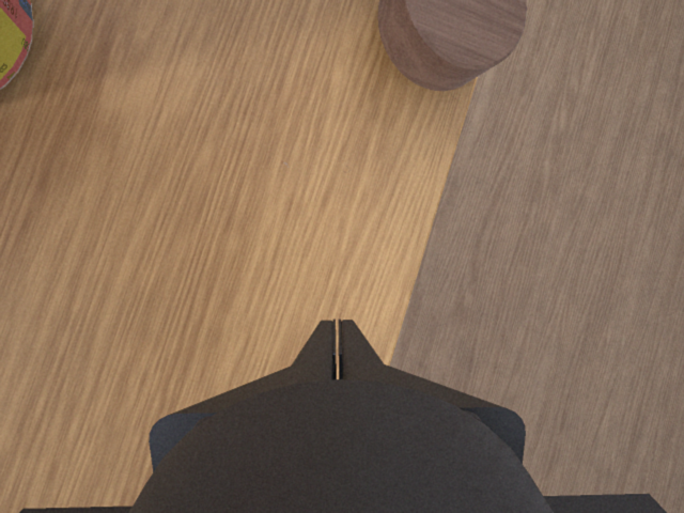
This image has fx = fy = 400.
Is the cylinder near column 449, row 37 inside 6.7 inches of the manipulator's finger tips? Yes
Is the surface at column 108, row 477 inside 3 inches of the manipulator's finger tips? No
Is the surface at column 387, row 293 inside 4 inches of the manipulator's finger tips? Yes
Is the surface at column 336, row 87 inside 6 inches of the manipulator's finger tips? Yes
